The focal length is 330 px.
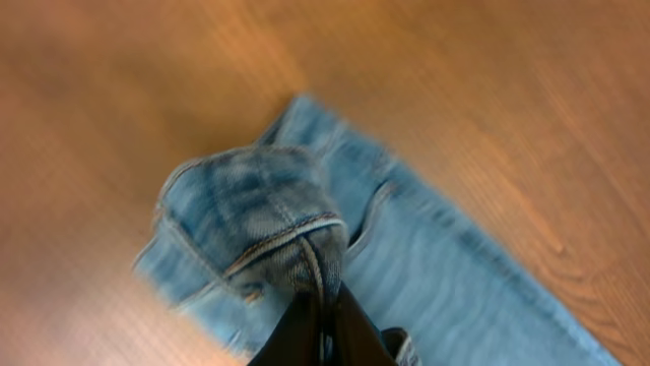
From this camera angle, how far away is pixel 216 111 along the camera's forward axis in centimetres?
27.5

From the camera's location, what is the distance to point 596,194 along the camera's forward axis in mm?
341

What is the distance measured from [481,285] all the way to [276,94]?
0.252 m

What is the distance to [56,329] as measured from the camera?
254mm

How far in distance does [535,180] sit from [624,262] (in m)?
0.138

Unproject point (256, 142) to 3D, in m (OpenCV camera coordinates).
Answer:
(-0.060, -0.035, 0.280)

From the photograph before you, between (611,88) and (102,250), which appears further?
(611,88)

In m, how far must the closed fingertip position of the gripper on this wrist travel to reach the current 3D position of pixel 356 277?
0.198

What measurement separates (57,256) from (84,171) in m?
0.069

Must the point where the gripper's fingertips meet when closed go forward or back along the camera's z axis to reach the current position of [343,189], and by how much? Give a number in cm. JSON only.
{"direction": "forward", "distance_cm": 18.0}

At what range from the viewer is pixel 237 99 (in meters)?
0.278

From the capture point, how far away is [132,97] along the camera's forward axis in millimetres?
264

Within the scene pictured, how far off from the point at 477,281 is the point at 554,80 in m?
0.218

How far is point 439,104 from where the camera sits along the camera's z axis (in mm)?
311

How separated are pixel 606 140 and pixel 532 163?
9.3 centimetres

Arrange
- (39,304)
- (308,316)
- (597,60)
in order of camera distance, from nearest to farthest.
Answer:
(308,316) → (39,304) → (597,60)

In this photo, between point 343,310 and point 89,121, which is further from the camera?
point 89,121

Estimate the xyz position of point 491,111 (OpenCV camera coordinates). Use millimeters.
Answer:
(160, -71, 320)

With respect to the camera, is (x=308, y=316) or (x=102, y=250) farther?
(x=102, y=250)

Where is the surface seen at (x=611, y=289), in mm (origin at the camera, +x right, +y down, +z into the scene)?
(300, 111, 343)

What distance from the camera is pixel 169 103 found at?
0.269m

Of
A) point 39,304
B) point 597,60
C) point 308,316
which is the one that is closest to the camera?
point 308,316

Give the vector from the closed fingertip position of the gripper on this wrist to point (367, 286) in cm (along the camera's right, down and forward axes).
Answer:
(3.6, 5.5, 19.2)

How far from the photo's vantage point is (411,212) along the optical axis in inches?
11.60

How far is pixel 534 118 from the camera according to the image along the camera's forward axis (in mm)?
329

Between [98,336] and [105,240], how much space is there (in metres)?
0.076

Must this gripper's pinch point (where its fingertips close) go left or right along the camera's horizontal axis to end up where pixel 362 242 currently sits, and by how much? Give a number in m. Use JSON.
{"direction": "right", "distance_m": 0.031}
